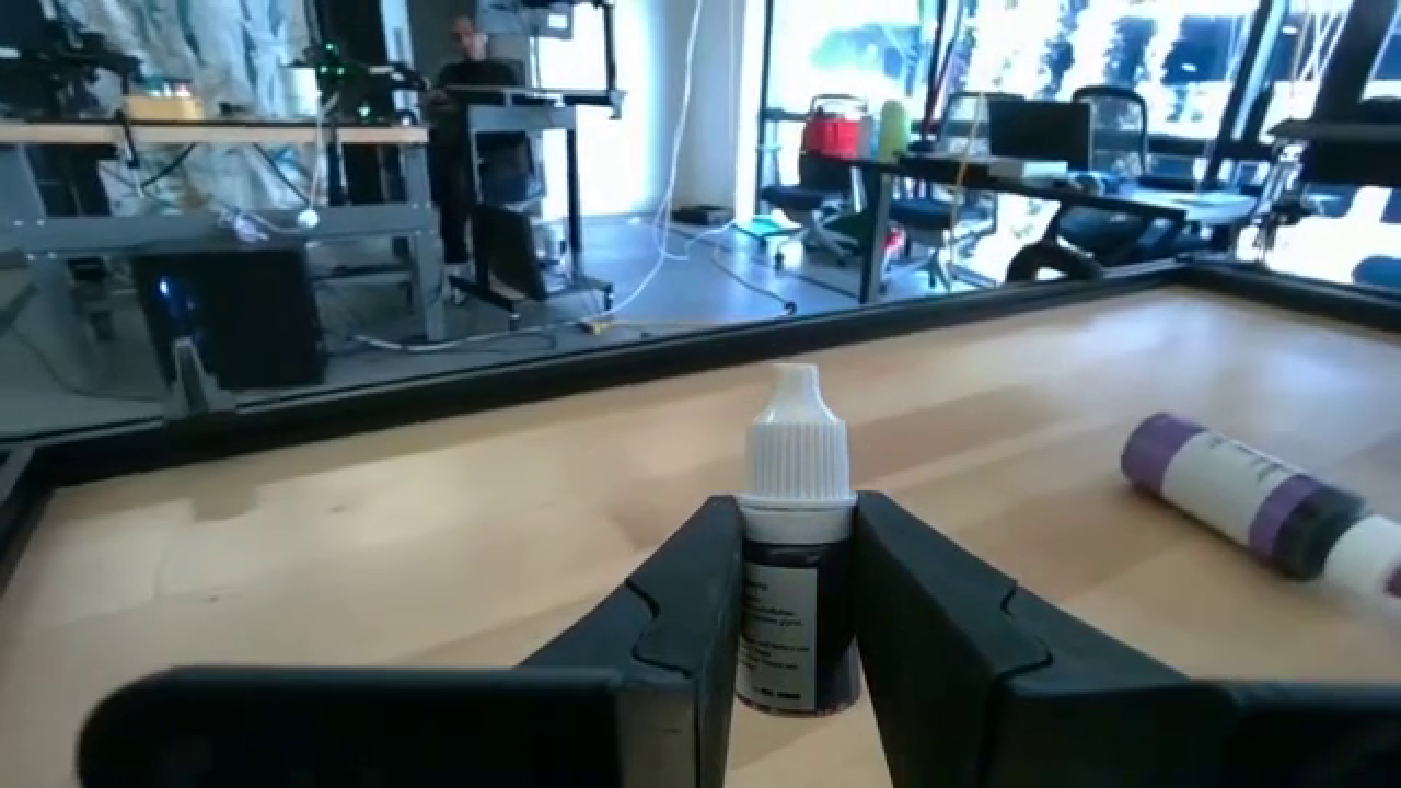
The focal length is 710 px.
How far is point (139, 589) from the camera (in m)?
0.226
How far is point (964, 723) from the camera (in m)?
0.063
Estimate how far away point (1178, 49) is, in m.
3.138
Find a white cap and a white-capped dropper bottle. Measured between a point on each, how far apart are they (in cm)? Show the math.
White cap: pixel (795, 447), depth ~ 9.8 cm
White-capped dropper bottle: pixel (800, 679), depth ~ 9.4 cm
Difference across the image ~ 3.1 cm
Depth difference = 9.8 - 9.4 = 0.4 cm
Total distance = sqrt(difference across the image**2 + depth difference**2) = sqrt(3.1**2 + 0.4**2) = 3.1 cm
